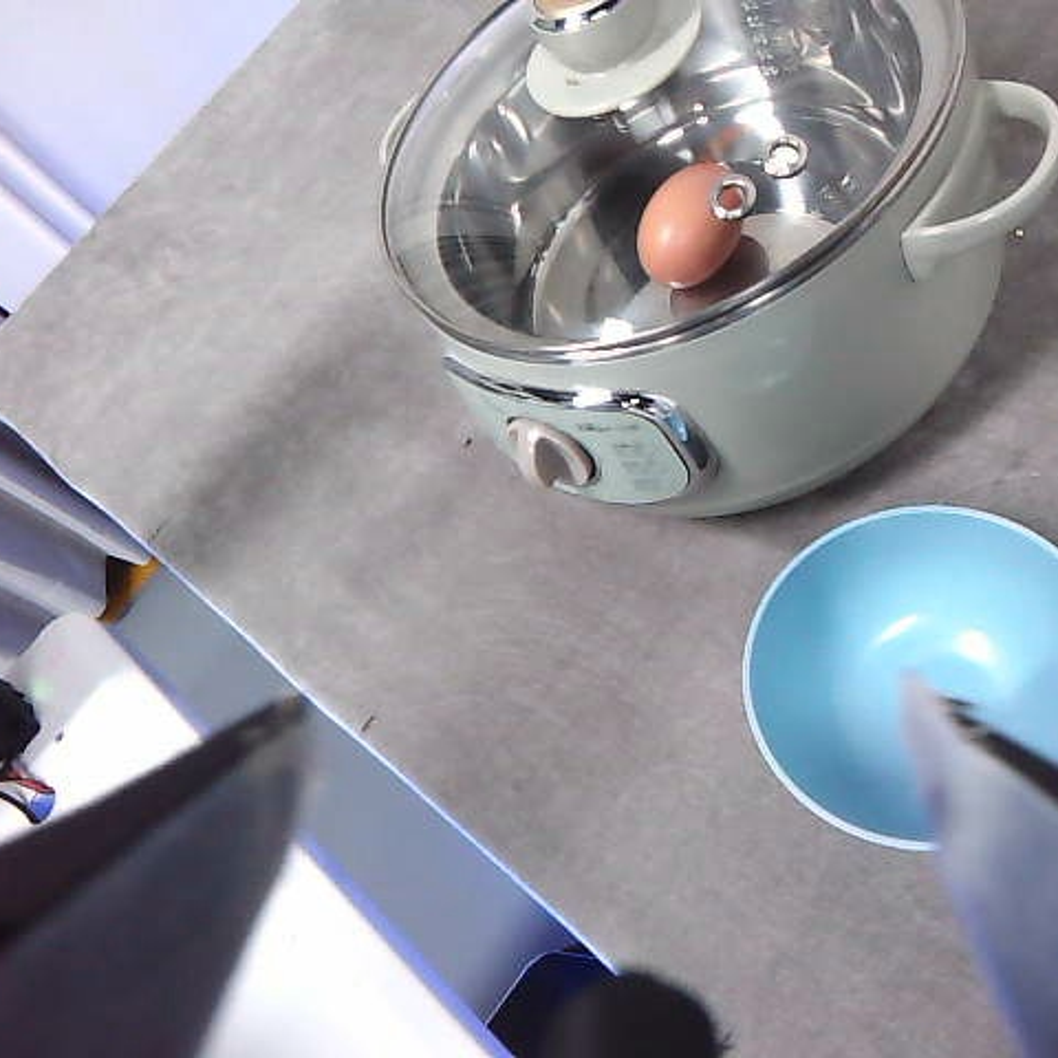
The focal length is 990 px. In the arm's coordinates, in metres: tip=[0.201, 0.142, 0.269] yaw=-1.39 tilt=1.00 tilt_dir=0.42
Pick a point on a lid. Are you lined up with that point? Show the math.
Lid: pixel (823, 98)
Going straight down, the gripper lands at: (870, 1004)
Error right in the image ≈ 0.037 m (measured in the arm's xy plane; from this camera angle, the point appears left of the landing spot)
Error up in the image ≈ 0.353 m
Image right, in the arm's axes = (cos(yaw), sin(yaw)) = (cos(-1.39), sin(-1.39)) = (0.180, -0.984)
Image up, in the arm's axes = (-sin(yaw), cos(yaw)) = (0.984, 0.180)
Move = error right * image right + error up * image up = 0.037 * (0.180, -0.984) + 0.353 * (0.984, 0.180) = (0.354, 0.027) m
Goal = tip + move = (0.201, 0.142) + (0.354, 0.027) = (0.555, 0.169) m
Length of the move = sqrt(0.354^2 + 0.027^2) = 0.355 m
Lined up (within 0.02 m)? 0.355 >= 0.02, so no
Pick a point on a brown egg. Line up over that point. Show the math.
Brown egg: pixel (684, 243)
Going straight down, the gripper lands at: (870, 1004)
Error right in the image ≈ -0.030 m
Error up in the image ≈ 0.289 m
Image right, in the arm's axes = (cos(yaw), sin(yaw)) = (cos(-1.39), sin(-1.39)) = (0.180, -0.984)
Image up, in the arm's axes = (-sin(yaw), cos(yaw)) = (0.984, 0.180)
Move = error right * image right + error up * image up = -0.030 * (0.180, -0.984) + 0.289 * (0.984, 0.180) = (0.279, 0.082) m
Goal = tip + move = (0.201, 0.142) + (0.279, 0.082) = (0.480, 0.224) m
Length of the move = sqrt(0.279^2 + 0.082^2) = 0.291 m
Lined up before the move (within 0.02 m)? 0.291 >= 0.02, so no
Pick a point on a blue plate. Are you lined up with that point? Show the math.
Blue plate: pixel (955, 596)
Going straight down, the gripper lands at: (870, 1004)
Error right in the image ≈ 0.053 m
Error up in the image ≈ 0.133 m
Image right, in the arm's axes = (cos(yaw), sin(yaw)) = (cos(-1.39), sin(-1.39)) = (0.180, -0.984)
Image up, in the arm's axes = (-sin(yaw), cos(yaw)) = (0.984, 0.180)
Move = error right * image right + error up * image up = 0.053 * (0.180, -0.984) + 0.133 * (0.984, 0.180) = (0.140, -0.028) m
Goal = tip + move = (0.201, 0.142) + (0.140, -0.028) = (0.341, 0.114) m
Length of the move = sqrt(0.140^2 + (-0.028)^2) = 0.143 m
Lined up (within 0.02 m)? 0.143 >= 0.02, so no
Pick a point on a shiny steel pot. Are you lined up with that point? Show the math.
Shiny steel pot: pixel (724, 395)
Going straight down, the gripper lands at: (870, 1004)
Error right in the image ≈ -0.012 m
Error up in the image ≈ 0.182 m
Image right, in the arm's axes = (cos(yaw), sin(yaw)) = (cos(-1.39), sin(-1.39)) = (0.180, -0.984)
Image up, in the arm's axes = (-sin(yaw), cos(yaw)) = (0.984, 0.180)
Move = error right * image right + error up * image up = -0.012 * (0.180, -0.984) + 0.182 * (0.984, 0.180) = (0.177, 0.045) m
Goal = tip + move = (0.201, 0.142) + (0.177, 0.045) = (0.378, 0.187) m
Length of the move = sqrt(0.177^2 + 0.045^2) = 0.183 m
Lined up (within 0.02 m)? 0.183 >= 0.02, so no
